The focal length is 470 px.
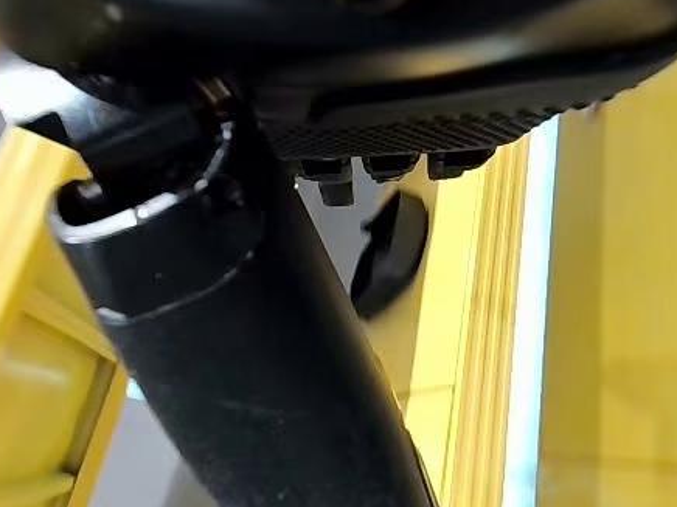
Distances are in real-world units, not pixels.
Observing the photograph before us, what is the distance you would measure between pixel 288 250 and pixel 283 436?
0.030m

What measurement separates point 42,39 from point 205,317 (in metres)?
0.039

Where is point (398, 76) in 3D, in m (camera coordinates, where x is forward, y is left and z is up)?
(0.061, -0.008, 0.022)

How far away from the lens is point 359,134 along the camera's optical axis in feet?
0.245

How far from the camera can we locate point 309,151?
80 mm

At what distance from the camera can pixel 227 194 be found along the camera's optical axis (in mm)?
62

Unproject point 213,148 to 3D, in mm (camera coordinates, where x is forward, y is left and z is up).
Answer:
(63, 16, 14)

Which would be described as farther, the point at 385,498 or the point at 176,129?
the point at 385,498

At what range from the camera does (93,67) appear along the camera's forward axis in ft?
0.194

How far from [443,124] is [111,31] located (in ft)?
0.153

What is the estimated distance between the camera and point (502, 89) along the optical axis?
0.063 m

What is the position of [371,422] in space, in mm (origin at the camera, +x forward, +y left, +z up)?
(81, -6, -30)

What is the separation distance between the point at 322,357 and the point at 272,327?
11mm

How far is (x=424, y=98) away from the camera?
0.211 ft

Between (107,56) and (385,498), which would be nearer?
(107,56)

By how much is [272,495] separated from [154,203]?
0.165 feet

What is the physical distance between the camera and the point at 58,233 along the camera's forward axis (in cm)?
6.2

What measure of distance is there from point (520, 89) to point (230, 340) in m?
0.052

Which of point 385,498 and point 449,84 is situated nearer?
point 449,84

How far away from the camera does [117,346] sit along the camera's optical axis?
2.66 inches

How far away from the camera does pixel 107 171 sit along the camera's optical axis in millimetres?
63
